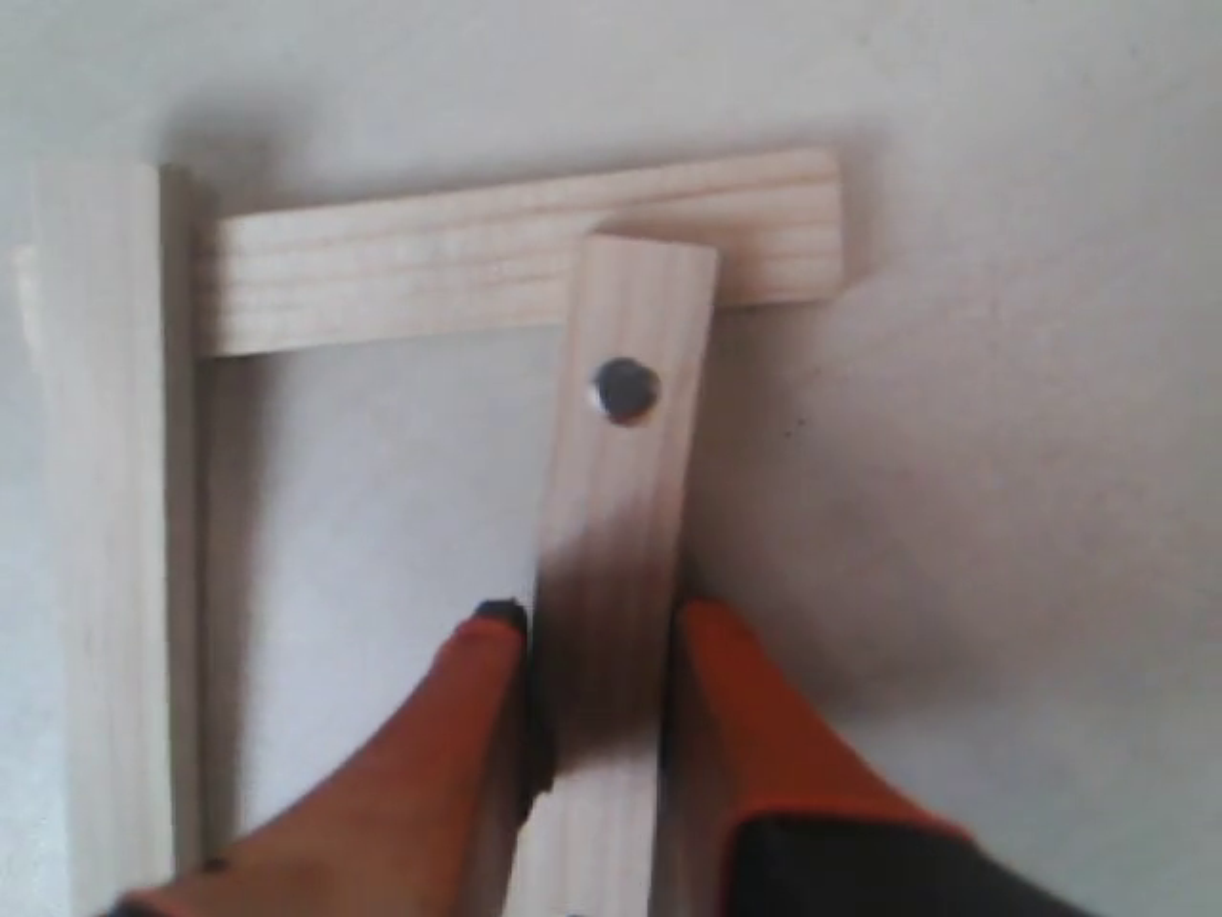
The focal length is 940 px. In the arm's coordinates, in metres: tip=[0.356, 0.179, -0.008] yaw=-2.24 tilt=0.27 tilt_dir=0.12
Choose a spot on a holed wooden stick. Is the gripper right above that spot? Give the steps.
Holed wooden stick: pixel (623, 476)
Going straight down, the gripper lands at: (604, 670)
Error right in the image ≈ 0.002 m
Error up in the image ≈ 0.027 m
Image right, in the arm's axes = (cos(yaw), sin(yaw)) = (cos(-2.24), sin(-2.24)) = (-0.620, -0.784)
Image up, in the arm's axes = (-sin(yaw), cos(yaw)) = (0.784, -0.620)
Move = error right × image right + error up × image up = 0.002 × (-0.620, -0.784) + 0.027 × (0.784, -0.620) = (0.020, -0.018) m
New position = tip + move = (0.356, 0.179) + (0.020, -0.018) = (0.376, 0.161) m
Length of the move = √(0.020² + (-0.018)²) = 0.027 m
Lined up (within 0.02 m)? 0.027 ≥ 0.02, so no
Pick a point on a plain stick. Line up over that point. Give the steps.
Plain stick: pixel (382, 270)
Going straight down, the gripper lands at: (604, 670)
Error right in the image ≈ -0.030 m
Error up in the image ≈ 0.049 m
Image right, in the arm's axes = (cos(yaw), sin(yaw)) = (cos(-2.24), sin(-2.24)) = (-0.620, -0.784)
Image up, in the arm's axes = (-sin(yaw), cos(yaw)) = (0.784, -0.620)
Move = error right × image right + error up × image up = -0.030 × (-0.620, -0.784) + 0.049 × (0.784, -0.620) = (0.057, -0.007) m
New position = tip + move = (0.356, 0.179) + (0.057, -0.007) = (0.413, 0.172) m
Length of the move = √(0.057² + (-0.007)²) = 0.057 m
Already lined up (within 0.02 m)? 0.057 ≥ 0.02, so no
